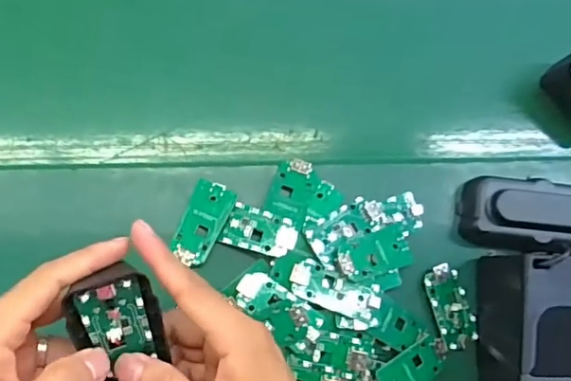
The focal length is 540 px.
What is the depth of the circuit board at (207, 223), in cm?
39.3
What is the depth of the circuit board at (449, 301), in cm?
40.8
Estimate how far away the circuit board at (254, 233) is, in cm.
39.2
